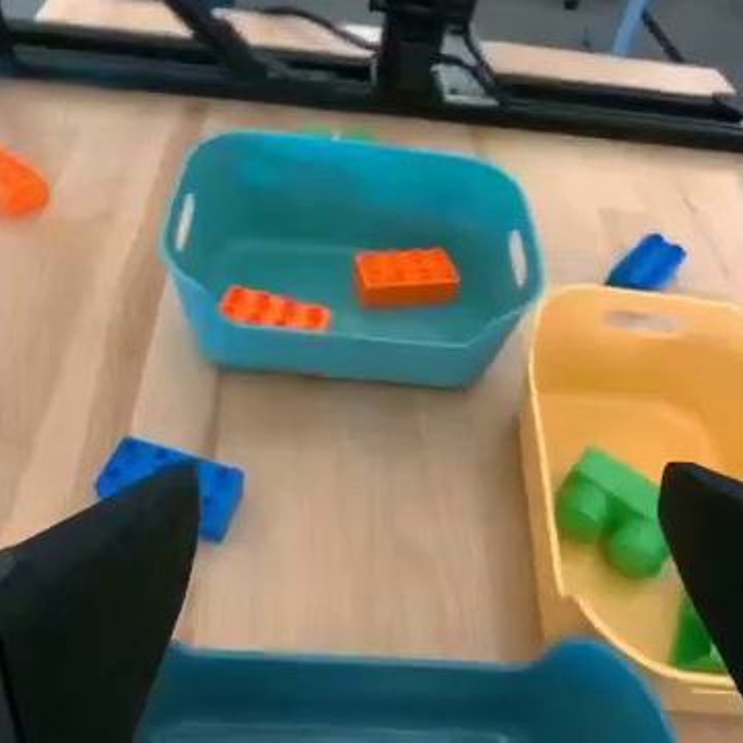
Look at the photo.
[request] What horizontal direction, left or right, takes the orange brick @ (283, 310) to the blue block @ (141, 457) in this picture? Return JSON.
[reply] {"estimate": "left"}
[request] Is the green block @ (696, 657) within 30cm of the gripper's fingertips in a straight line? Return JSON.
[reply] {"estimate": true}
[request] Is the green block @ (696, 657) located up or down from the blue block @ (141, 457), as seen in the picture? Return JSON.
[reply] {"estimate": "down"}
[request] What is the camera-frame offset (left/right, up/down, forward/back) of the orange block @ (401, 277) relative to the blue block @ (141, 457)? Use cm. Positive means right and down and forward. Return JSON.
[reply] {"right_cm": 12.9, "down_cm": -10.0, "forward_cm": 10.0}
